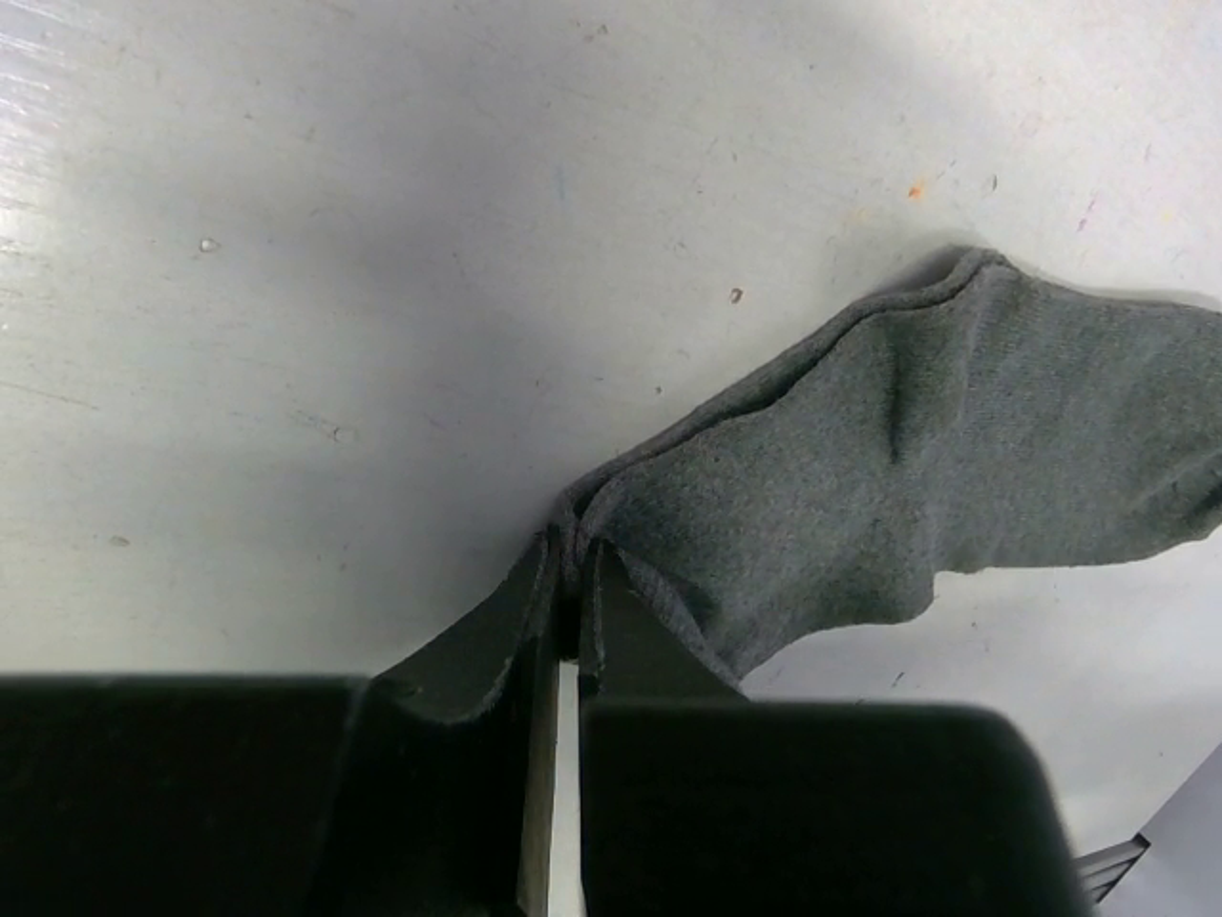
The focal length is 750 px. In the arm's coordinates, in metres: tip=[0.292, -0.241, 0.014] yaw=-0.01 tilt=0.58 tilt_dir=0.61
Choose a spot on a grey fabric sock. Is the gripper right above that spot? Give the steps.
Grey fabric sock: pixel (995, 415)
Where the gripper would land: (565, 535)
Error right in the image ≈ 0.119 m
Error up in the image ≈ 0.003 m
Image right, in the arm's axes = (cos(yaw), sin(yaw)) = (cos(-0.01), sin(-0.01)) = (1.000, -0.010)
Image up, in the arm's axes = (-sin(yaw), cos(yaw)) = (0.010, 1.000)
Move = error right * image right + error up * image up = 0.119 * (1.000, -0.010) + 0.003 * (0.010, 1.000) = (0.119, 0.002) m
Target = tip + move = (0.292, -0.241) + (0.119, 0.002) = (0.411, -0.239) m
Distance to move = sqrt(0.119^2 + 0.002^2) = 0.119 m
Lined up (within 0.02 m)? 0.119 >= 0.02, so no
